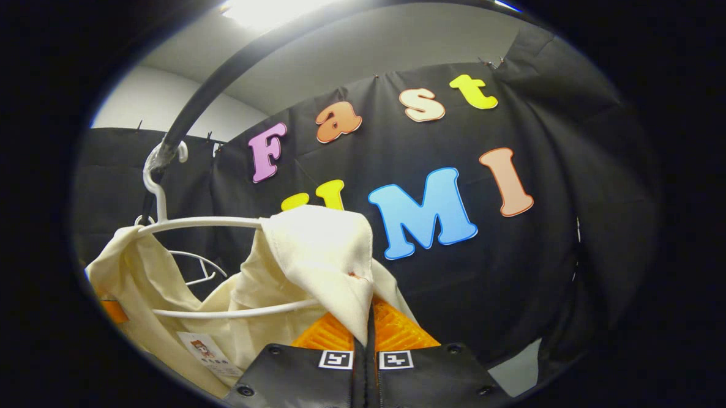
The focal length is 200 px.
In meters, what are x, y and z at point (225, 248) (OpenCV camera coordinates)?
(-0.782, 0.273, 0.888)

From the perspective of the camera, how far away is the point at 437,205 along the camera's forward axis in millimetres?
663

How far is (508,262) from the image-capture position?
0.572 metres

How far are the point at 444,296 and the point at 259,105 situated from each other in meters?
3.048

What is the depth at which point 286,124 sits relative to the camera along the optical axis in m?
0.894

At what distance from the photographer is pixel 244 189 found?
908mm

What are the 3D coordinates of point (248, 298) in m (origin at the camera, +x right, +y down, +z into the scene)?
(-0.103, 0.094, 0.134)

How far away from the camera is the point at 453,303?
608 mm

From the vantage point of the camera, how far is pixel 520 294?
1.760ft

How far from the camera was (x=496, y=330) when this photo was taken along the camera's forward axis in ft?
1.771

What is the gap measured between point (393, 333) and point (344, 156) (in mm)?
766

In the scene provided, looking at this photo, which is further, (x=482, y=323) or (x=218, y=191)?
(x=218, y=191)

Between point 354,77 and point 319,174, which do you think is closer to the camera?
point 319,174

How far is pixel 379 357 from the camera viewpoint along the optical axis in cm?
5.8

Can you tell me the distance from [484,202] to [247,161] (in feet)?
3.779

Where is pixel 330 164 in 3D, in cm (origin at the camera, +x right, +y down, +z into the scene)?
(-13.4, -18.6, 79.7)

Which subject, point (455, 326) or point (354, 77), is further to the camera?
point (354, 77)

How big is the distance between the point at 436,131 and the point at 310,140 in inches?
21.72

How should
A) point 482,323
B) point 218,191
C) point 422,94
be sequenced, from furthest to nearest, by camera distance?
point 218,191 → point 422,94 → point 482,323

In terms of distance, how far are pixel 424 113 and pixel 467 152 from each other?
26.1 cm

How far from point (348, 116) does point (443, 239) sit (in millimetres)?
707

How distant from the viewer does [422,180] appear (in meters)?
0.691

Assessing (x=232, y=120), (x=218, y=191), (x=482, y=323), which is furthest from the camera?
(x=232, y=120)
